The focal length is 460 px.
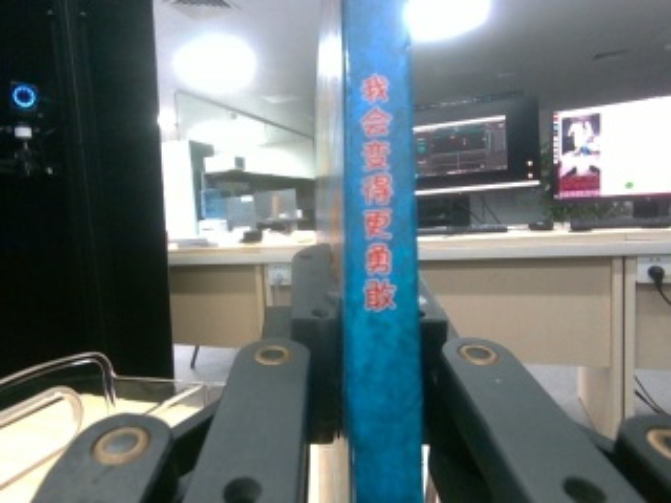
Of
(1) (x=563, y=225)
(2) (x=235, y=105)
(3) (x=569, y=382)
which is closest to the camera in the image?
(1) (x=563, y=225)

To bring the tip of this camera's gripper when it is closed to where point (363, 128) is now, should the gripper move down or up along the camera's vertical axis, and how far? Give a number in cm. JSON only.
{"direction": "up", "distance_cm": 2.5}

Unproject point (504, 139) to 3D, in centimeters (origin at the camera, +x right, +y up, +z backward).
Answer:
(63.8, 42.7, -177.6)

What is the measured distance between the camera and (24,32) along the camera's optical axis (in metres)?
1.302

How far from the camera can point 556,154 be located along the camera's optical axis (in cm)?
172.8

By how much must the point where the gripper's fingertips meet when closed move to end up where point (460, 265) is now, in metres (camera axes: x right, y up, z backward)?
(0.396, -0.037, -1.380)

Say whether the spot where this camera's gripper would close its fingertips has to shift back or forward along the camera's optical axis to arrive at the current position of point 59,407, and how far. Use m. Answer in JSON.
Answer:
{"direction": "forward", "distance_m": 0.170}

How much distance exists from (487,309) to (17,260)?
143.5cm

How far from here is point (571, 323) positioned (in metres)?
1.433

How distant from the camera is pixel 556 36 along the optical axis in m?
4.269

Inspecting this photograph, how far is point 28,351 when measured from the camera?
1.274 meters

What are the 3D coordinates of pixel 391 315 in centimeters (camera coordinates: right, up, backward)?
(0.8, -1.0, -6.9)

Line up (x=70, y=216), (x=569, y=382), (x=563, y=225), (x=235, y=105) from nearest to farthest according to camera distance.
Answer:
(x=70, y=216)
(x=563, y=225)
(x=569, y=382)
(x=235, y=105)

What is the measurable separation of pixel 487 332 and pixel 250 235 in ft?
3.439

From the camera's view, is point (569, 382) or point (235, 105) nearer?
point (569, 382)

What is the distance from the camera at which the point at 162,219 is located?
1.421 m

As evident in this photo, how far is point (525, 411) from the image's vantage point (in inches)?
2.45

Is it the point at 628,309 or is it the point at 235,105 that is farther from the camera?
the point at 235,105

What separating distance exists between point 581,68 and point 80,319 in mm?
4688

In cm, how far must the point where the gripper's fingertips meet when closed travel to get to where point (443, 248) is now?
141.3

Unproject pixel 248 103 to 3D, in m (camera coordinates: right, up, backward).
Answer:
(-0.964, 1.630, -4.966)

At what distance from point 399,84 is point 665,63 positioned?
208.19 inches

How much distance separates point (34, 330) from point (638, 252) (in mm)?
1771

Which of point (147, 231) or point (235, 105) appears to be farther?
point (235, 105)

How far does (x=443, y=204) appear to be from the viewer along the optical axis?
6.419ft

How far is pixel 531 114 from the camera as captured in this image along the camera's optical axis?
5.718 feet

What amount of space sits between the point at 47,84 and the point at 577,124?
1.790 metres
